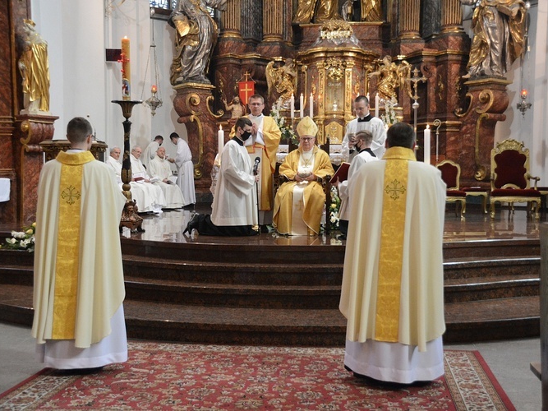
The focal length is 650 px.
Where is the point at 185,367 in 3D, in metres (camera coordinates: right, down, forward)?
(-0.64, 1.17, 4.68)

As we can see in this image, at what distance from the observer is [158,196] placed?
12630mm

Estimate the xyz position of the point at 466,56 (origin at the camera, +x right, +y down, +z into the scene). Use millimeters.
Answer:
(4190, -3250, 14050)

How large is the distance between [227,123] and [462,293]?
355 inches

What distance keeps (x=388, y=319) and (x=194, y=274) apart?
2739 mm

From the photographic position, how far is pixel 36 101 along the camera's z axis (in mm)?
9810

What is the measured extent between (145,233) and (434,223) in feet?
15.7

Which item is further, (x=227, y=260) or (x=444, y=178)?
(x=444, y=178)

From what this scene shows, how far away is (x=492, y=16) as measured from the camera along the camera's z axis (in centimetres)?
1319

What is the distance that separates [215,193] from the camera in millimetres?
7756

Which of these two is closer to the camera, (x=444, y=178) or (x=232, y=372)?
(x=232, y=372)

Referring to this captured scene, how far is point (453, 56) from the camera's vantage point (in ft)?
45.5

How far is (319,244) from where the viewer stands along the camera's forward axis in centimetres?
665

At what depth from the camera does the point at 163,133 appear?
15.6 metres

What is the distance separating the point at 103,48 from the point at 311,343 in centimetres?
961

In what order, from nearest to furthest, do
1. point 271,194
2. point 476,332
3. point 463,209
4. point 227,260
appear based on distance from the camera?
1. point 476,332
2. point 227,260
3. point 271,194
4. point 463,209

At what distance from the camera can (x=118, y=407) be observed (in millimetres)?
3889

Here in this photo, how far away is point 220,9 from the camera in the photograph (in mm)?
14634

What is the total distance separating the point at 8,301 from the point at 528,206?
349 inches

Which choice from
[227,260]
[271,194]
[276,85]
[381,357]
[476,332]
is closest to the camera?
[381,357]

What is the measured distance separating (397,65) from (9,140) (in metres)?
8.21

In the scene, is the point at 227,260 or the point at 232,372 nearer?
the point at 232,372

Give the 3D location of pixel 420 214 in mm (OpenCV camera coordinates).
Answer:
(944, 61, 4167)
